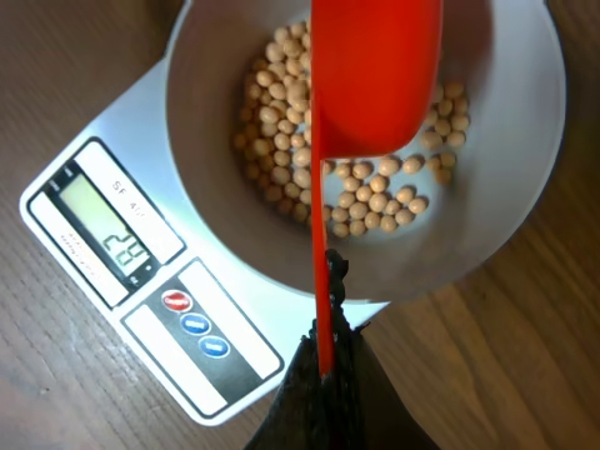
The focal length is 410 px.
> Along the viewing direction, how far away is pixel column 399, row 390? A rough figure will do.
8 in.
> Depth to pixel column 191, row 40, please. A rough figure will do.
5 in.
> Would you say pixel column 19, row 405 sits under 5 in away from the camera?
No.
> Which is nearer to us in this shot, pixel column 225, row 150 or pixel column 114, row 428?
Pixel column 225, row 150.
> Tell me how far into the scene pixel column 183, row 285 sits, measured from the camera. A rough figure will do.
8 in.
